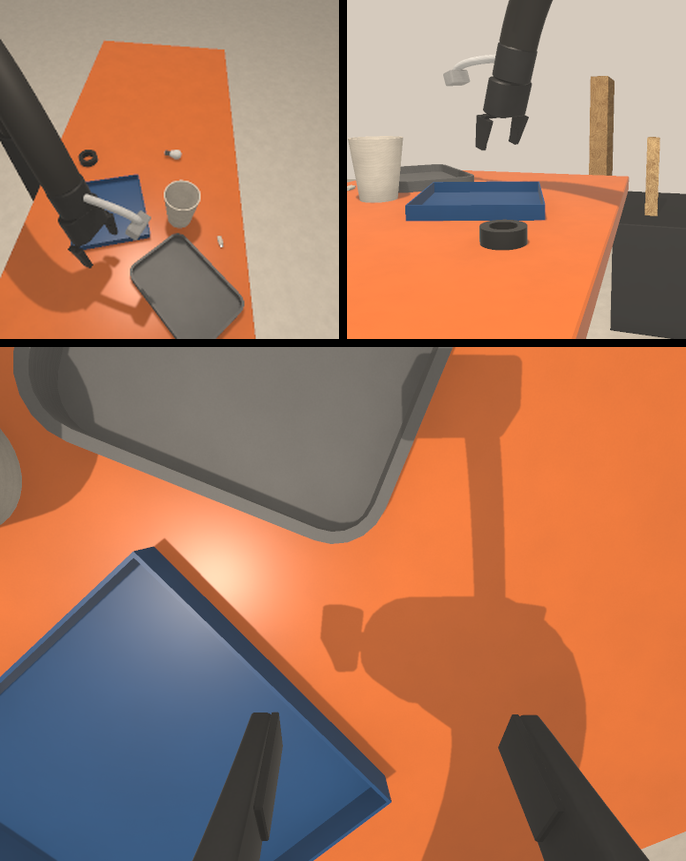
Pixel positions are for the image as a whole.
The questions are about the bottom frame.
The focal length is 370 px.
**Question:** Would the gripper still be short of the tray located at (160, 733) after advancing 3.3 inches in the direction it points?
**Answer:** no

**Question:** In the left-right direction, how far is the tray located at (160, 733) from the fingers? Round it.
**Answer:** 5 inches to the left

